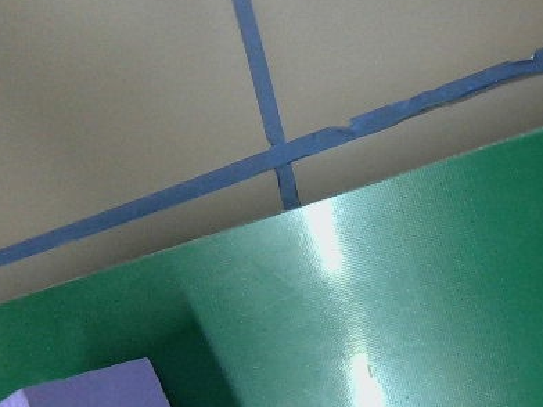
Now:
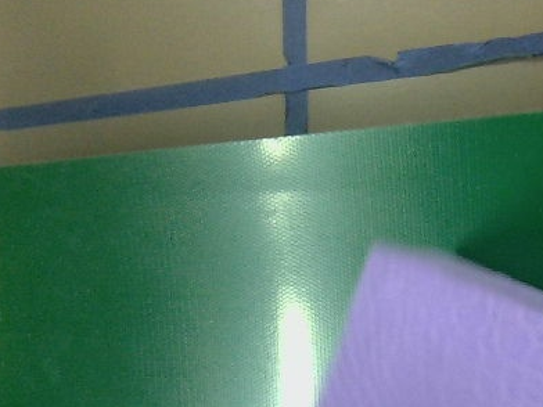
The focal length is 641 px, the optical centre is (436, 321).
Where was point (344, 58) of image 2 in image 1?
[312, 133]
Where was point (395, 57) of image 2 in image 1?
[349, 123]
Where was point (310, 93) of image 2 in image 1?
[293, 164]
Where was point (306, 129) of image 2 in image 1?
[297, 194]
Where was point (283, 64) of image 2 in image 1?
[268, 146]
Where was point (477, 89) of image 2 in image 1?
[414, 135]
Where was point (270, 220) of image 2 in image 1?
[278, 275]
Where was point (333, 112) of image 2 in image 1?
[313, 175]
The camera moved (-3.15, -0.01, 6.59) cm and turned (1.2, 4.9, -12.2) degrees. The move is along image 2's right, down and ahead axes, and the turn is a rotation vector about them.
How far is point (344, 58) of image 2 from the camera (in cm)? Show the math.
In image 1: (312, 133)
Lens distortion: small
Without the rotation = (312, 133) rotated by (-1.2, -4.9, 12.2) degrees = (297, 116)
Shift in y = 116 - 58 = 58 px
Pixels from centre = 116 - 321 = -205 px
Depth = (focal length * move down - pixels from centre * move ahead) / shift = (641 * (-0.01) - (-205) * 6.59) / 58 = (-6.41 - (-1350.95)) / 58 = 1344.54 / 58 = 23.2 cm
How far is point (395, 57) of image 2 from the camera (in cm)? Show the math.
In image 1: (349, 123)
Lens distortion: small
Without the rotation = (349, 123) rotated by (-1.2, -4.9, 12.2) degrees = (337, 115)
Shift in x = 337 - 395 = -58 px
Pixels from centre = 337 - 436 = -99 px
Depth = (focal length * move right - pixels from centre * move ahead) / shift = (641 * (-3.15) - (-99) * 6.59) / (-58) = (-2019.15 - (-652.41)) / (-58) = -1366.74 / (-58) = 23.6 cm
